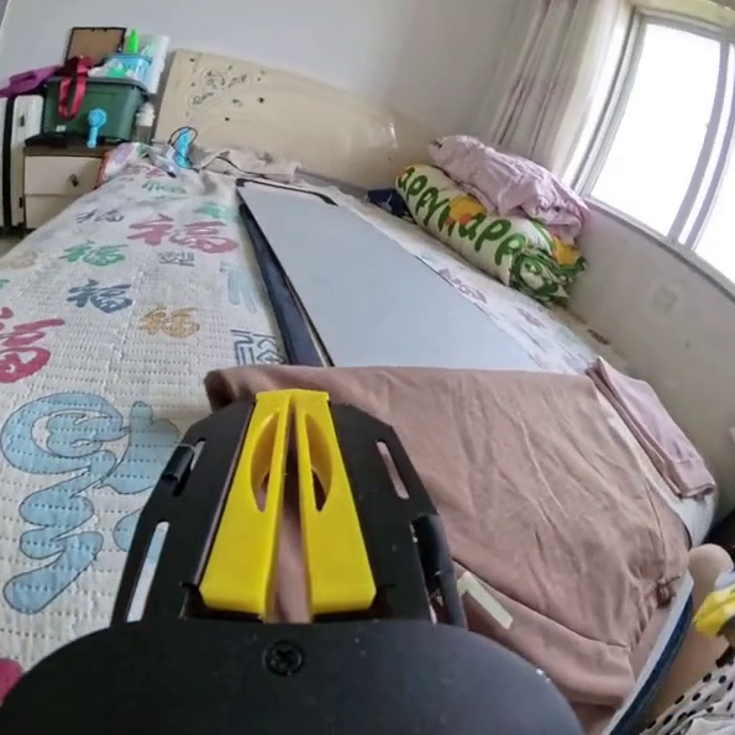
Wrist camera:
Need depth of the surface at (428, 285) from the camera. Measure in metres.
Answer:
0.90m
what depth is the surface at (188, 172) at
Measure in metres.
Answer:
1.33m
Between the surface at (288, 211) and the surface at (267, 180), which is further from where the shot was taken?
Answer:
the surface at (267, 180)
